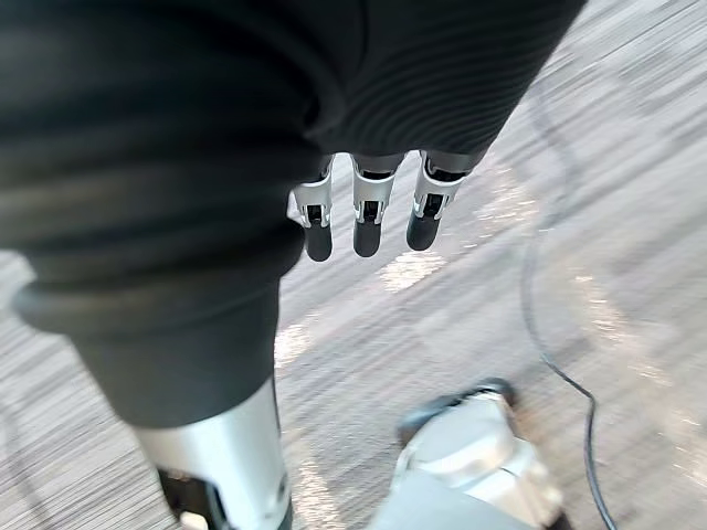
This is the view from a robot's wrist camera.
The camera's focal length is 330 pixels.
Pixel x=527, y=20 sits 2 in from the camera.
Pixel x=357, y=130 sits 3 in from the camera.
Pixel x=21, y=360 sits 31 in from the camera.
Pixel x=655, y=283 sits 20 in from the camera.
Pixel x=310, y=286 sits 25 in from the camera.
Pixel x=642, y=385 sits 19 in from the camera.
